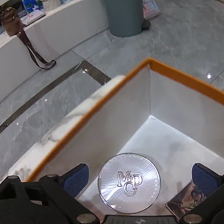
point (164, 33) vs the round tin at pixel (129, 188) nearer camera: the round tin at pixel (129, 188)
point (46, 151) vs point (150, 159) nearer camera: point (150, 159)
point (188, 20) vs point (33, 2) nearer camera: point (33, 2)
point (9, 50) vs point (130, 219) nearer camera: point (130, 219)
